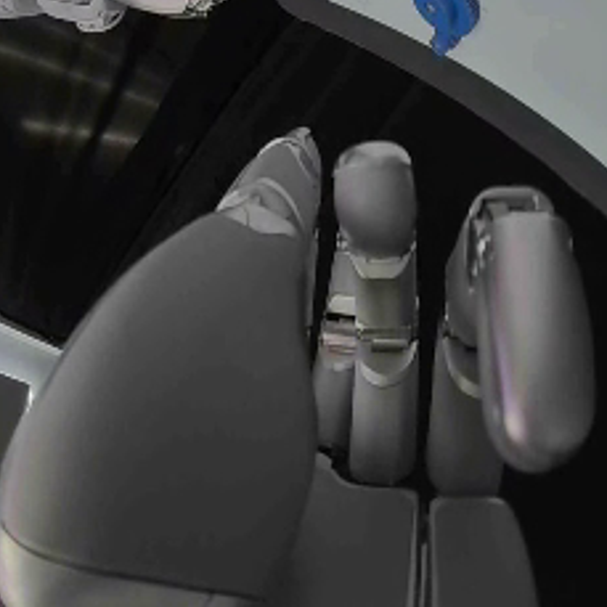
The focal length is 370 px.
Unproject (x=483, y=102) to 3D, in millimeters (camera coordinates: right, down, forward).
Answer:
(181, -147, 309)

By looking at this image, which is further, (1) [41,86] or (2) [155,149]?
(2) [155,149]

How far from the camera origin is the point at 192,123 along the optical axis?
0.832m

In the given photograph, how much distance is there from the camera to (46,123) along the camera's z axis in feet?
2.295

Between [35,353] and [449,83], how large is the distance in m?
1.471

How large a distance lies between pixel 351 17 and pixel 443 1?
24.2cm

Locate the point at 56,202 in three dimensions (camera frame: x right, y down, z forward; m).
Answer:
(-0.713, -0.228, 0.860)

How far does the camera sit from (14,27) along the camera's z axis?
538 mm

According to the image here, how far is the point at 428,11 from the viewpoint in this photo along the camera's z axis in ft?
0.735

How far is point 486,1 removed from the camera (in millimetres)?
193

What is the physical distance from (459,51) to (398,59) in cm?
14.1

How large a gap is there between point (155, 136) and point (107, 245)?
36.5 centimetres

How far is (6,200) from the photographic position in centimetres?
80.0

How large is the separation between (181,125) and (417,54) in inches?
26.26

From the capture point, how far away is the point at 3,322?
1103 millimetres

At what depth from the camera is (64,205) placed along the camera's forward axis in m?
0.875

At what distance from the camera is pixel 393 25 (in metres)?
0.326

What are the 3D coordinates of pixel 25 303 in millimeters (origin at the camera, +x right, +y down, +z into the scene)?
(-1046, 26, 1093)

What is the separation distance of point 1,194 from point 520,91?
47.08 inches
